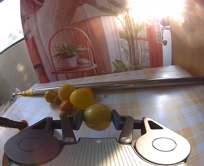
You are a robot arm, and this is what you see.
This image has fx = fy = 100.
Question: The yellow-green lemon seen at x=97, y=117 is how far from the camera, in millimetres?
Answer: 121 mm

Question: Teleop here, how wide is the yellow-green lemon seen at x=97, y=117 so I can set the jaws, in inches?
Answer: 1.5 in

